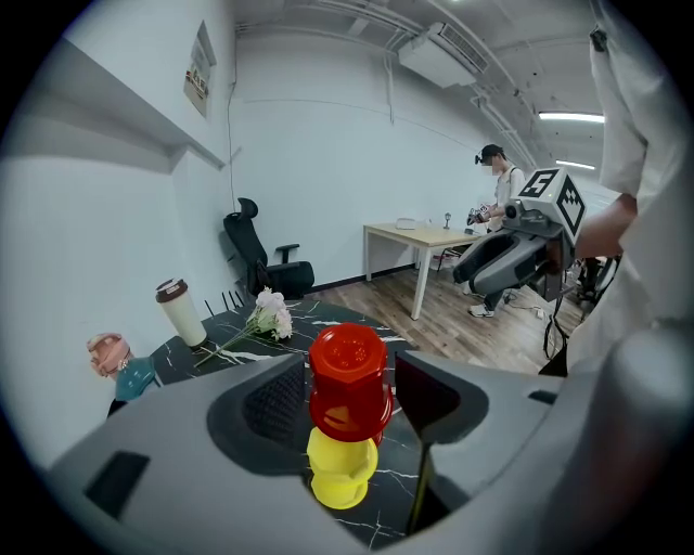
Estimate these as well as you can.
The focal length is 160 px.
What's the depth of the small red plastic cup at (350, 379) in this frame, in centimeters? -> around 7.6 centimeters
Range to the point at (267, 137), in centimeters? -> around 113.6 centimeters
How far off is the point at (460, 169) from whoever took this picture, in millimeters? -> around 2196 millimeters
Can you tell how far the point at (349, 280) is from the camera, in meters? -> around 2.117 meters
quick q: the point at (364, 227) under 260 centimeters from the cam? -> yes
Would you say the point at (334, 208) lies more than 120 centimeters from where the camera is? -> yes
